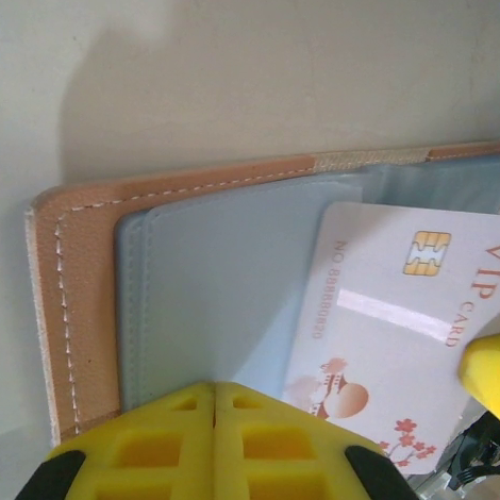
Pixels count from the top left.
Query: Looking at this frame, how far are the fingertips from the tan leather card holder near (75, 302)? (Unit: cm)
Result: 4.5
